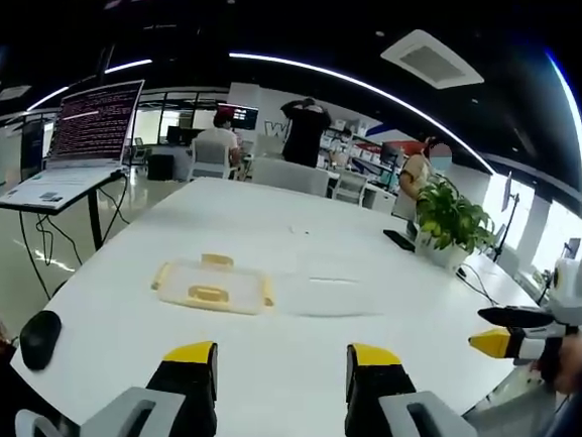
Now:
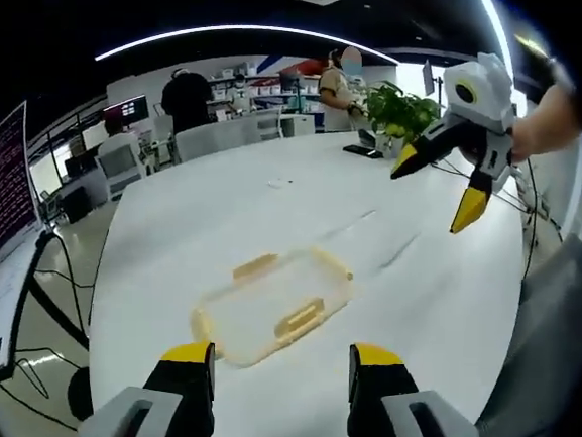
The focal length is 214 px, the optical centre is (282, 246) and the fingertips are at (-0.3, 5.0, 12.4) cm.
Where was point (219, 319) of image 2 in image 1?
[176, 275]
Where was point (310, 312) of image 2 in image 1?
[215, 294]
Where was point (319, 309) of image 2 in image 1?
[223, 298]
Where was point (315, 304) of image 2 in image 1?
[220, 291]
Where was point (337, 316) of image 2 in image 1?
[236, 315]
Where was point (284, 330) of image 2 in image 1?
[194, 294]
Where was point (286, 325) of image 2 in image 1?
[196, 291]
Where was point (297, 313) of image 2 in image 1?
[205, 287]
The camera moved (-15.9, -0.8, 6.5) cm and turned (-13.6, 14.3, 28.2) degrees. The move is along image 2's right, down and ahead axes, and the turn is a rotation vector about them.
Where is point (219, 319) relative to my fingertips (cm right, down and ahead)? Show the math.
Same point in image 1: (176, 275)
Lens distortion: too large to triangulate
Depth ≈ 23.4 cm
Right of the camera ≈ -7.4 cm
Down from the camera ≈ 8.5 cm
Offset = (right, down, depth) − fingertips = (-7.4, 8.5, 23.4) − (-0.3, 5.0, 12.4) = (-7.1, 3.5, 11.0) cm
Between the fingers? no
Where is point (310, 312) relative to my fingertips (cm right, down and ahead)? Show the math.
Same point in image 1: (215, 294)
Lens distortion: small
Without the rotation = (215, 294) rotated by (13.6, -14.3, -28.2) degrees = (178, 287)
Disparity in x = 178 − 310 = -132 px
Pixels from centre = 178 − 282 = -104 px
Depth = (focal length × move right − pixels from centre × move ahead) / disparity = (214 × (-15.9) − (-104) × 6.5) / (-132) = (-3402.6 − (-676)) / (-132) = -2726.6 / (-132) = 20.7 cm
Right of the camera ≈ 2.7 cm
Down from the camera ≈ 6.6 cm
Offset = (right, down, depth) − fingertips = (2.7, 6.6, 20.7) − (-0.3, 5.0, 12.4) = (3.0, 1.6, 8.3) cm
Between the fingers? no
